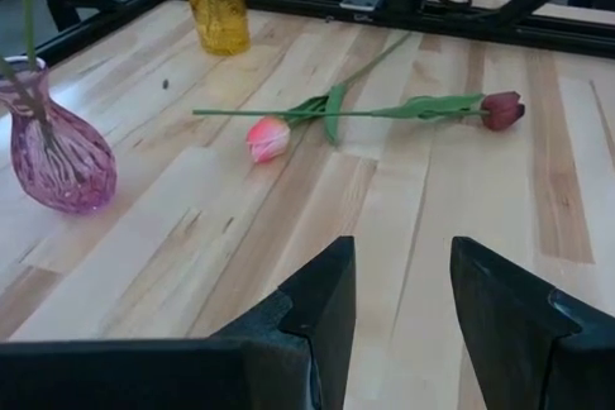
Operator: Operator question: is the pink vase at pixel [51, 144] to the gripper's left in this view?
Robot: Yes.
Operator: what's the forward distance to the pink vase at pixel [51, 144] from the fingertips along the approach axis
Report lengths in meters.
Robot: 0.167 meters.
